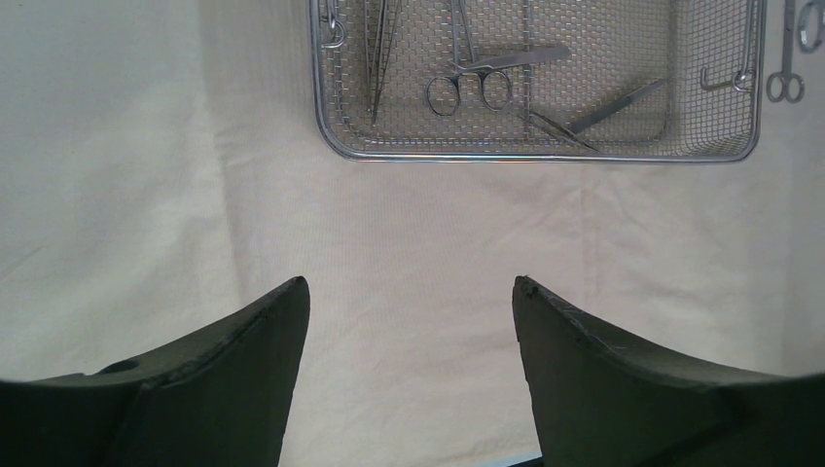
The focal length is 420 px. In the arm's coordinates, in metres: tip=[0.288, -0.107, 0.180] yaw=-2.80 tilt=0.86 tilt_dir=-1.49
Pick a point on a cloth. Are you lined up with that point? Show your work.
Cloth: pixel (181, 198)
Spot straight below the gripper: (347, 247)
Offset right in the picture ≈ -0.108 m
Offset up in the picture ≈ 0.035 m
Picture right, in the arm's axes = (cos(yaw), sin(yaw)) = (cos(-2.80), sin(-2.80)) = (-0.942, -0.335)
Picture up, in the arm's axes = (-sin(yaw), cos(yaw)) = (0.335, -0.942)
Move = offset right × picture right + offset up × picture up = -0.108 × (-0.942, -0.335) + 0.035 × (0.335, -0.942) = (0.113, 0.003) m
New position = tip + move = (0.288, -0.107) + (0.113, 0.003) = (0.401, -0.104) m
Length of the move = √(0.113² + 0.003²) = 0.113 m
Lined up (within 0.02 m)? 0.113 ≥ 0.02, so no
